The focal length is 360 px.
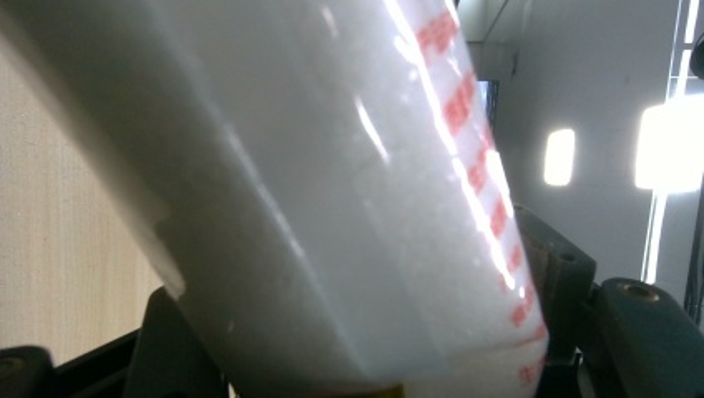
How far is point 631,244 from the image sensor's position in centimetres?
175.2

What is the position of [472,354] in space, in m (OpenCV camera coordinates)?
(0.020, 0.026, 0.060)

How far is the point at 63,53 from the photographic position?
4.1 centimetres

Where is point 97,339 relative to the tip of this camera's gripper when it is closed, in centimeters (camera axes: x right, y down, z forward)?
(-15.5, 7.4, 9.4)

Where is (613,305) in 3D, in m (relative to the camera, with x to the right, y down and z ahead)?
(0.048, 0.020, 0.066)

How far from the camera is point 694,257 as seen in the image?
153.6 centimetres

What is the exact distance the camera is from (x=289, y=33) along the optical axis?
4.1 cm

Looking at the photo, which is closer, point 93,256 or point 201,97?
point 201,97

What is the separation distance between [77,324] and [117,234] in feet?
0.168

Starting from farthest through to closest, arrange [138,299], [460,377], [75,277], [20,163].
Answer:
[138,299], [75,277], [20,163], [460,377]

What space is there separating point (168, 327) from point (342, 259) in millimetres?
36

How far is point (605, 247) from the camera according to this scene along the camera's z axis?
73.36 inches

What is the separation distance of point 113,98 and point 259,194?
2.0 centimetres

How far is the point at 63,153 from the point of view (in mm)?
174

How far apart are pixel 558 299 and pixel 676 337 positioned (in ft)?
0.061

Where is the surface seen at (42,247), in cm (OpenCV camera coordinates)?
(-14.6, 2.3, 16.9)

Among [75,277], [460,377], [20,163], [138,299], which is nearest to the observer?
[460,377]

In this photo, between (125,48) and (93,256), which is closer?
(125,48)

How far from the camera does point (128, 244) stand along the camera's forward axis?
0.223 meters

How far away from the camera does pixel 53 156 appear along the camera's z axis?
17.0 centimetres

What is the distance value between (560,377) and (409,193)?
5.5 cm

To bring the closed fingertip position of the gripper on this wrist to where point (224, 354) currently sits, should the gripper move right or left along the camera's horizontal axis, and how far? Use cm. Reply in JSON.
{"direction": "left", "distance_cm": 2.9}

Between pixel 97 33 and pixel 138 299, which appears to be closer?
pixel 97 33

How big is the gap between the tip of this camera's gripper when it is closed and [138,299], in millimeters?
203

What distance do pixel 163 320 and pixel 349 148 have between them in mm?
48

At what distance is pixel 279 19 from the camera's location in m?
0.042

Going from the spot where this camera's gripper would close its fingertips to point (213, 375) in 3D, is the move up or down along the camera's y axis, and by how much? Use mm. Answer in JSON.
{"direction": "down", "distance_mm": 22}
